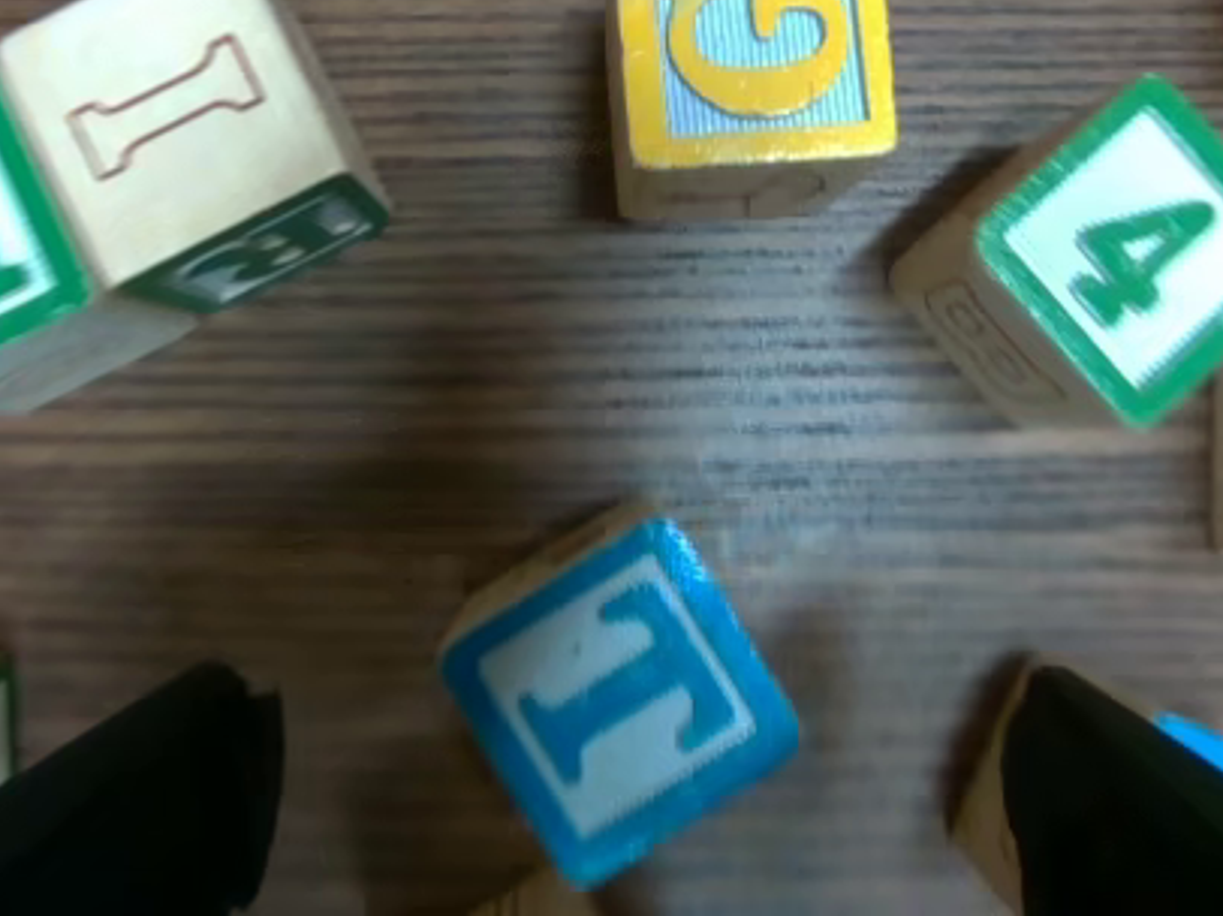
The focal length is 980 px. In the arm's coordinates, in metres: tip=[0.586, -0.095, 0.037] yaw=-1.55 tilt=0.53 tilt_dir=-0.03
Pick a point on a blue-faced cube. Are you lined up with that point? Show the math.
Blue-faced cube: pixel (628, 709)
Going straight down, the gripper lands at: (596, 702)
Offset right in the image ≈ 0.003 m
Offset up in the image ≈ -0.001 m
Image right, in the arm's axes = (cos(yaw), sin(yaw)) = (cos(-1.55), sin(-1.55)) = (0.021, -1.000)
Image up, in the arm's axes = (-sin(yaw), cos(yaw)) = (1.000, 0.021)
Move = offset right × image right + offset up × image up = 0.003 × (0.021, -1.000) + (-0.001) × (1.000, 0.021) = (-0.001, -0.003) m
Target = tip + move = (0.586, -0.095) + (-0.001, -0.003) = (0.585, -0.098) m
Length of the move = √((-0.001)² + (-0.003)²) = 0.003 m
Lined up (within 0.02 m)? 0.003 < 0.02, so yes
